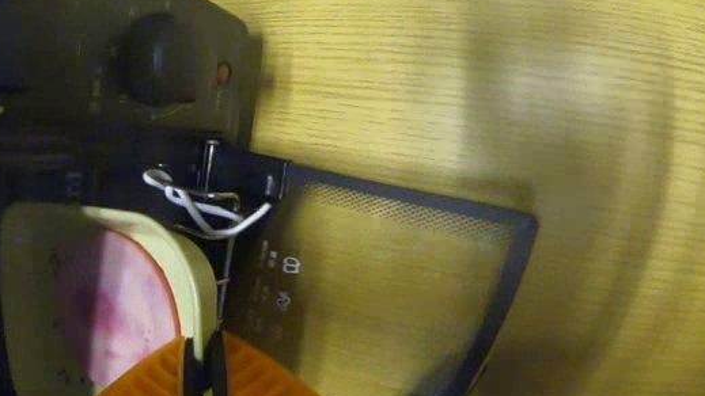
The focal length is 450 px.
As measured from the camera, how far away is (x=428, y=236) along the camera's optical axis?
16.8cm

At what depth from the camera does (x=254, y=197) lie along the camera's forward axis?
188 mm

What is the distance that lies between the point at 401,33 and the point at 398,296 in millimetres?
134

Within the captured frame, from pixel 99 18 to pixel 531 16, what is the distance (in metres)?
0.18

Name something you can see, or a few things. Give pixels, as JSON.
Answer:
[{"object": "white plate", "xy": [26, 262]}]

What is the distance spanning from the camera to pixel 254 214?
16.3 centimetres

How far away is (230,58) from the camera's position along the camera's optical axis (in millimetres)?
190

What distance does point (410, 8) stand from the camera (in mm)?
190

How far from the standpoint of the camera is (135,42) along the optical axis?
0.13 m

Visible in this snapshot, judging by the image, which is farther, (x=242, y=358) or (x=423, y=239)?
(x=423, y=239)

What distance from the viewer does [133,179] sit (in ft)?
0.53

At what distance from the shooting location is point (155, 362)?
11.2cm

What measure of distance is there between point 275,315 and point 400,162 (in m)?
0.10

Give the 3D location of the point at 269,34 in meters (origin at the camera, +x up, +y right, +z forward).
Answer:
(0.100, -0.041, 0.218)

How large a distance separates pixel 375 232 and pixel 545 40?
0.405ft

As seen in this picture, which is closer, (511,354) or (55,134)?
(55,134)

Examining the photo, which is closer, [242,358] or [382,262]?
[242,358]

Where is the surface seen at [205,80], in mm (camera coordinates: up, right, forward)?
(53, -56, 158)
